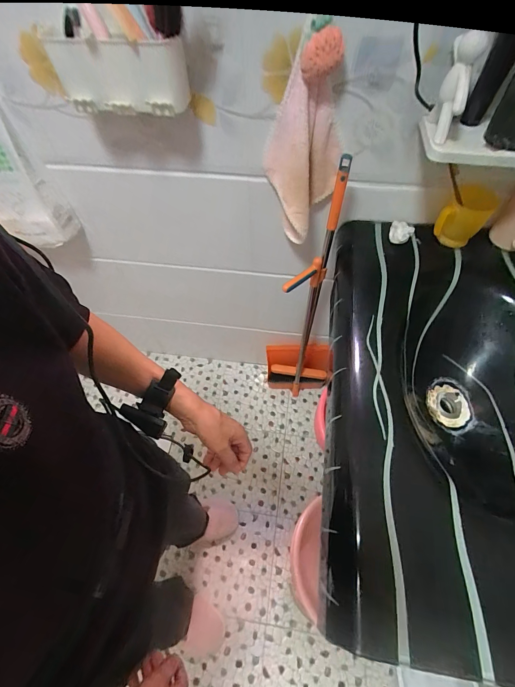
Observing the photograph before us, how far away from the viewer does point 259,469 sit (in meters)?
1.219

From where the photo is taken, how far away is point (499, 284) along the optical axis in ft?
2.098

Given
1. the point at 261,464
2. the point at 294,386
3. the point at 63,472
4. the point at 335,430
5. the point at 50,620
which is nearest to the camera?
the point at 50,620

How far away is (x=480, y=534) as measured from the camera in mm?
487

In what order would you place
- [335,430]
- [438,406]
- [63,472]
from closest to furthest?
[63,472]
[438,406]
[335,430]

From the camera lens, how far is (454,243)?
67.5 cm

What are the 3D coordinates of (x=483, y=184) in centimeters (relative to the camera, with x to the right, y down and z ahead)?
(44.4, -31.1, 62.9)

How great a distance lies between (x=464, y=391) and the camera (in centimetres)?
66.6

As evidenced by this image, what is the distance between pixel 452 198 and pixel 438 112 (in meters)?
0.239

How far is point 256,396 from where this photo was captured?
1.360 metres

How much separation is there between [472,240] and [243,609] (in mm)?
1215

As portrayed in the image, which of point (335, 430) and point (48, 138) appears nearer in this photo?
point (48, 138)

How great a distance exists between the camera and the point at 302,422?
130.0 centimetres

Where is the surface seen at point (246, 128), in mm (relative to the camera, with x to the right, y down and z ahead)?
(-23, -430, 642)

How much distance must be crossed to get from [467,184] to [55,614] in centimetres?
89.9

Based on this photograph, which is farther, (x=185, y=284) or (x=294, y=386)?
(x=294, y=386)

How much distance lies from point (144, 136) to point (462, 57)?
1.903 ft

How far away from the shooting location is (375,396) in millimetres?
538

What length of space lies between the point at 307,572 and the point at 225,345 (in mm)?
820

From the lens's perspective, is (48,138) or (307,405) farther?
(307,405)

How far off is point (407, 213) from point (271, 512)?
1034 millimetres

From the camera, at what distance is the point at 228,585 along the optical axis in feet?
3.391

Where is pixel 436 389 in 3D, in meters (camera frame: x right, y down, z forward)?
(0.377, 0.097, 0.674)
